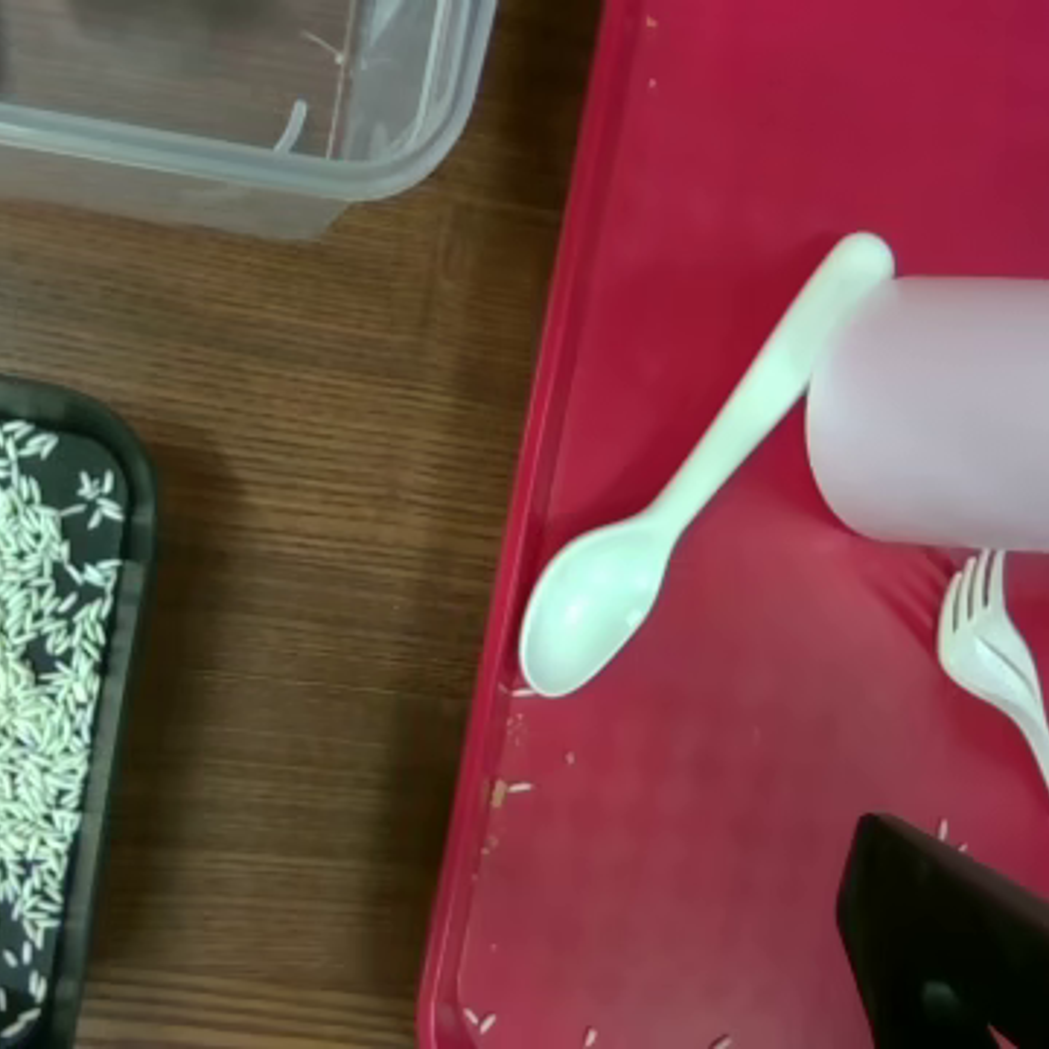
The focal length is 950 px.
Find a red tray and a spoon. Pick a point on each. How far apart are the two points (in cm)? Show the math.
Red tray: pixel (1047, 135), depth ≈ 28.1 cm
Spoon: pixel (595, 592), depth ≈ 26.0 cm
Gap across the image ≈ 19.5 cm
Depth gap = 28.1 - 26.0 = 2.1 cm
Distance = √(gap across the image² + depth gap²) = √(19.5² + 2.1²) = 19.6 cm
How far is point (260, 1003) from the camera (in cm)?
26.5
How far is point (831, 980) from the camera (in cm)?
29.5
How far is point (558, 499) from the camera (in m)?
0.262
